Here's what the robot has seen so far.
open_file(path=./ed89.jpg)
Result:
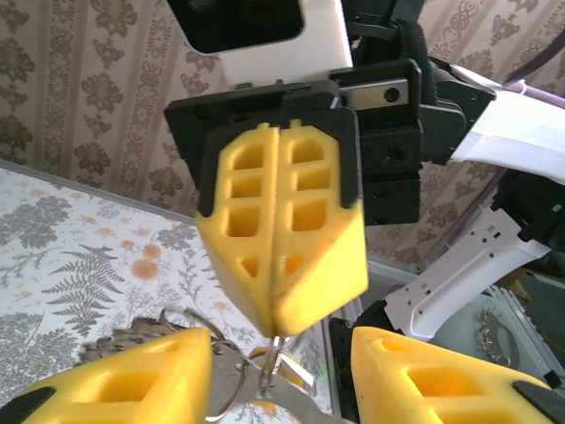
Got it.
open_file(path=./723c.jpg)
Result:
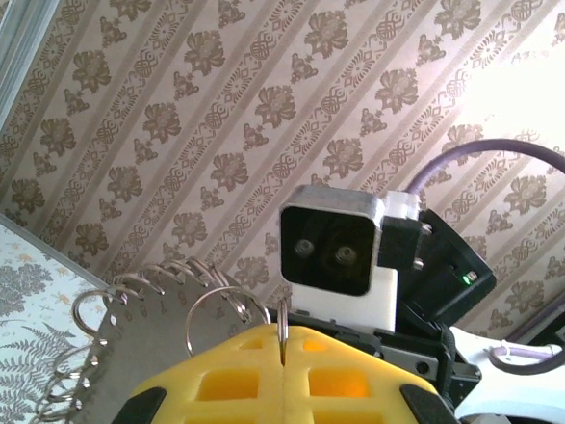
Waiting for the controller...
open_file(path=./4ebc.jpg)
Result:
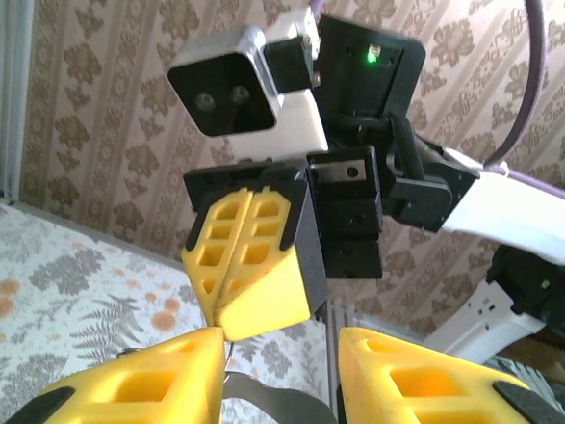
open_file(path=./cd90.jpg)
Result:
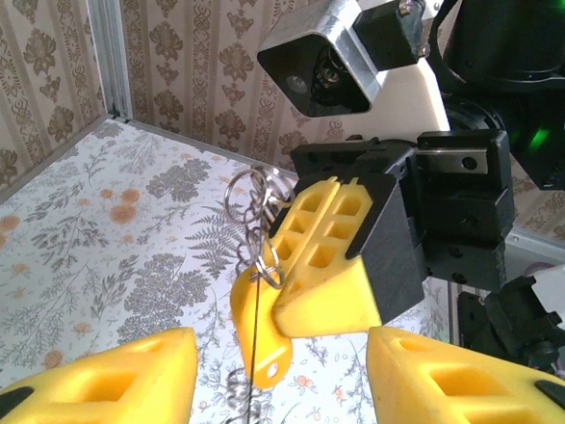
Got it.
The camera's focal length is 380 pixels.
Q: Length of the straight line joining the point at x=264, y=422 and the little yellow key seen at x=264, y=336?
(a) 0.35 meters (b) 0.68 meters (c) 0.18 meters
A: a
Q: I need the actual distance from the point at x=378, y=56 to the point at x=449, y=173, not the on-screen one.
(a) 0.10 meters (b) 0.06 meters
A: b
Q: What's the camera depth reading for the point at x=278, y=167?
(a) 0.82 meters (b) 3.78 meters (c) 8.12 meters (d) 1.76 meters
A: a
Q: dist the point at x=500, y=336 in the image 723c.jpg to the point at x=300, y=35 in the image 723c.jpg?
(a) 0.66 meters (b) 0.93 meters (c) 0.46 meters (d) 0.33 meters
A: a
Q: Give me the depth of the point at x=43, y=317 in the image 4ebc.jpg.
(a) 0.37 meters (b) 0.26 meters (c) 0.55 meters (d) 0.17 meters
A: c
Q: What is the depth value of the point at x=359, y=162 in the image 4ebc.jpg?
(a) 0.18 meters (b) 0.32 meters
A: a
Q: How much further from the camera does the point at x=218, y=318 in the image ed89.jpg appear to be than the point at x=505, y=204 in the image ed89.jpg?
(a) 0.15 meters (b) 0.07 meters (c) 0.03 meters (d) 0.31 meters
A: a
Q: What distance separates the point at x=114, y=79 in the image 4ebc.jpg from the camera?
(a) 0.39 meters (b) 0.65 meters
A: b
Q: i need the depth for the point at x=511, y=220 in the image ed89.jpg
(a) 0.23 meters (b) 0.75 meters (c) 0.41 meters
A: c
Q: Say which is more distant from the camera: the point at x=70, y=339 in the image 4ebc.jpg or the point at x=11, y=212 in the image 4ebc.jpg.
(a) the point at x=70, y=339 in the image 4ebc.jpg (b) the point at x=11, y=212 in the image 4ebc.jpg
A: b
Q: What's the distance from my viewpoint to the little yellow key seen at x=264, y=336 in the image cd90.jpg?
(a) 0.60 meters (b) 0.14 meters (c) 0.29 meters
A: b
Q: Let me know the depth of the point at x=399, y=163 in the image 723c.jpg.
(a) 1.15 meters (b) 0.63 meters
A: b
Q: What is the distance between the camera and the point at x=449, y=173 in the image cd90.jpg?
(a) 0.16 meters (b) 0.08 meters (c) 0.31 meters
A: a
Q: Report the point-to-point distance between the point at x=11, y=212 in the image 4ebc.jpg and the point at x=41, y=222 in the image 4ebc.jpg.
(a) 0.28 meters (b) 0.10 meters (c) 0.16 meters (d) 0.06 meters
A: d
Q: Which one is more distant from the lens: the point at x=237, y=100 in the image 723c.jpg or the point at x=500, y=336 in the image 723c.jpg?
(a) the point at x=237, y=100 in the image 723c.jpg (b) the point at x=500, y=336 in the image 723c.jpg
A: b
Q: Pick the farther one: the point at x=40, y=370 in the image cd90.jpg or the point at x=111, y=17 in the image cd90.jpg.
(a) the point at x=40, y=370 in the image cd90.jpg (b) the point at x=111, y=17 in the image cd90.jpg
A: b
